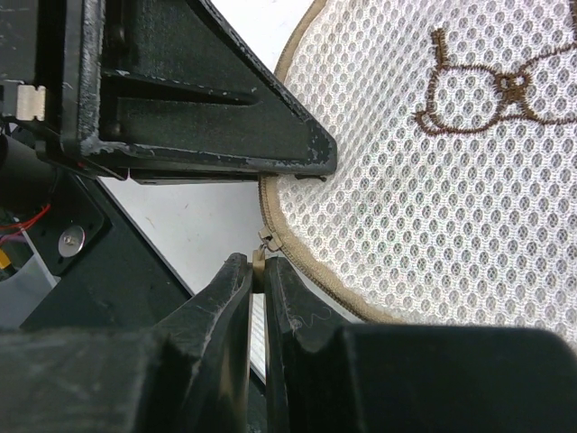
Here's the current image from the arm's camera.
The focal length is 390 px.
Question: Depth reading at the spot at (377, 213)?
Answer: 13.7cm.

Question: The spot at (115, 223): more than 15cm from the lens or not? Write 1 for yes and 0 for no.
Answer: 1

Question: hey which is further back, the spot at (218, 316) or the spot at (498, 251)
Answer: The spot at (498, 251).

